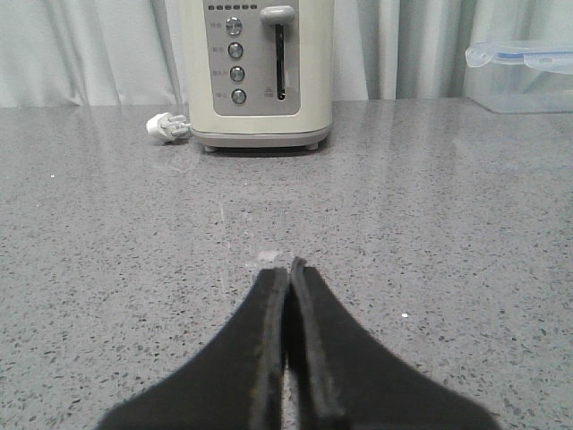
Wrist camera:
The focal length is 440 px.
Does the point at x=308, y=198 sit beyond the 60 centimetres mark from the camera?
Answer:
No.
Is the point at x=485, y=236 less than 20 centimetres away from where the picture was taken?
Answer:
No.
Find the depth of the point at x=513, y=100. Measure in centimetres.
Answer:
55.7 centimetres.
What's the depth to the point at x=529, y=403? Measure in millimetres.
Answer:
176 millimetres.
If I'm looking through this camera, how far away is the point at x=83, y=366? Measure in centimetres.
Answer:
20.1 centimetres.
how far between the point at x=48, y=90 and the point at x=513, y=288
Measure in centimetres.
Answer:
68.7 centimetres.
